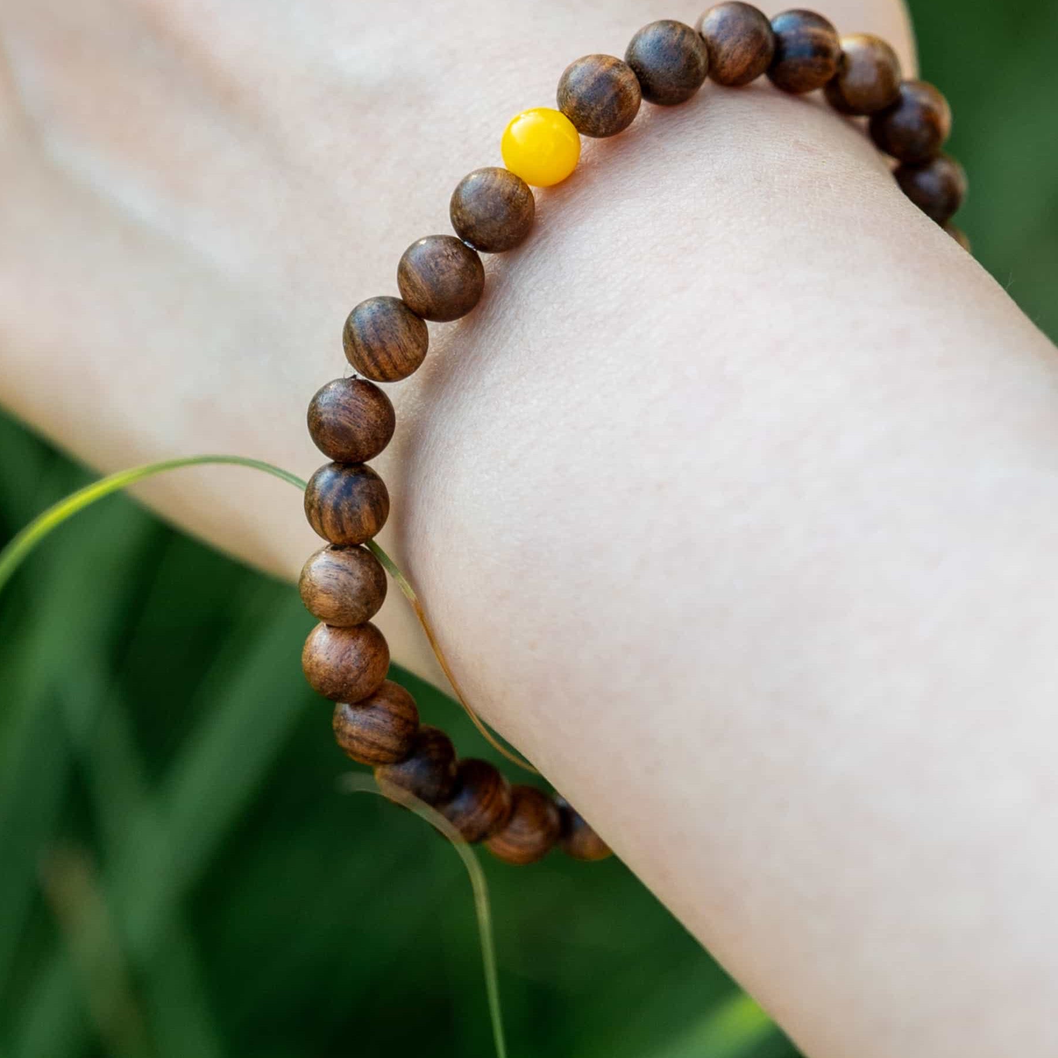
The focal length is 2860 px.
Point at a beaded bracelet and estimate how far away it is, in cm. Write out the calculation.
Location: (456, 293)
Edge pixels: (336, 738), (755, 7)
Apparent size = sqrt((755 - 336)^2 + (738 - 7)^2) = 843 px
Physical size ≈ 7.0 cm
Distance from the camera = focal length * physical size / apparent size = 2860 * 7.0 / 843 = 23.7 cm
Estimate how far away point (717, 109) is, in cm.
24.2
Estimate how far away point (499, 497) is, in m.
0.227
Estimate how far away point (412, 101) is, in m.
0.252
